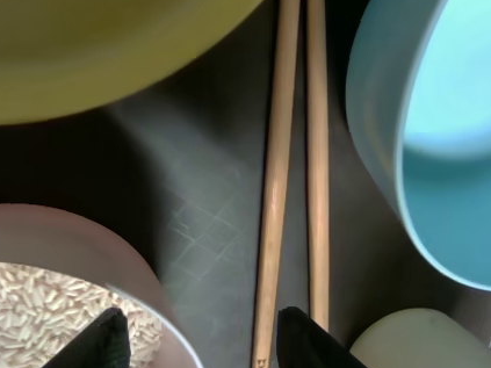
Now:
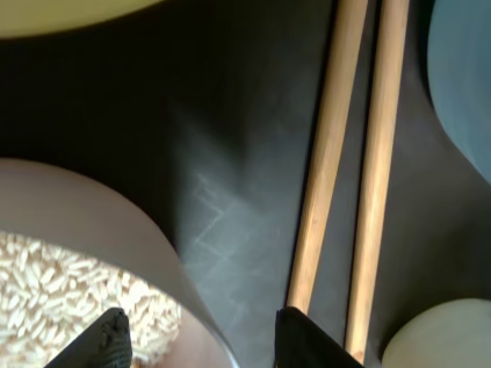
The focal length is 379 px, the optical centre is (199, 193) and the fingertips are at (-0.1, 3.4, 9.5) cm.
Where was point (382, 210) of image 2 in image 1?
[326, 234]
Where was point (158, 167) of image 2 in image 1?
[138, 207]
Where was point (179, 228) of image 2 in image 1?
[158, 254]
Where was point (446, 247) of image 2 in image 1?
[389, 264]
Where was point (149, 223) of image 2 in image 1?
[132, 251]
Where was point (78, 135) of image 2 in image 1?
[72, 184]
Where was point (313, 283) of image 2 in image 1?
[275, 297]
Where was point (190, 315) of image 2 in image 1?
[170, 327]
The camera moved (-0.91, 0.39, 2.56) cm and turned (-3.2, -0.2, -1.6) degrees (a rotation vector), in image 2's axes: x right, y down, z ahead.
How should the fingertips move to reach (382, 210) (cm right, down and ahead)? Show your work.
In image 1: (326, 234)
Lens distortion: small
With the camera's turn undone = (326, 234) rotated by (3.2, 0.2, 1.6) degrees = (326, 216)
Parallax in x = 326 − 382 = -56 px
Pixels from centre = 326 − 199 = 127 px
Depth = (focal length × move right − pixels from centre × move ahead) ÷ parallax = (379 × (-0.91) − 127 × 2.56) ÷ (-56) = (-344.89 − 325.12) ÷ (-56) = -670.01 ÷ (-56) = 12.0 cm
Right of the camera = (x − centre x) × depth ÷ focal length = (382 − 199) × 12.0 ÷ 379 = 5.8 cm
Down from the camera = (y − centre y) × depth ÷ focal length = (210 − 193) × 12.0 ÷ 379 = 0.5 cm
Offset = (right, down, depth) − fingertips = (5.8, 0.5, 12.0) − (-0.1, 3.4, 9.5) = (5.9, -2.9, 2.5) cm
Would closing now pinch that exact spot? no
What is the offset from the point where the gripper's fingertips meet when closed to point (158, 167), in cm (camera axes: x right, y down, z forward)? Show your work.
In image 1: (138, 207)
Lens distortion: small
With the camera's turn undone = (138, 207) rotated by (3.2, 0.2, 1.6) degrees = (139, 184)
Parallax in x = 139 − 158 = -19 px
Pixels from centre = 139 − 199 = -60 px
Depth = (focal length × move right − pixels from centre × move ahead) ÷ parallax = (379 × (-0.91) − (-60) × 2.56) ÷ (-19) = (-344.89 − (-153.6)) ÷ (-19) = -191.29 ÷ (-19) = 10.1 cm
Right of the camera = (x − centre x) × depth ÷ focal length = (158 − 199) × 10.1 ÷ 379 = -1.1 cm
Down from the camera = (y − centre y) × depth ÷ focal length = (167 − 193) × 10.1 ÷ 379 = -0.7 cm
Offset = (right, down, depth) − fingertips = (-1.1, -0.7, 10.1) − (-0.1, 3.4, 9.5) = (-1.0, -4.1, 0.6) cm
Would closing now pinch that exact spot? no
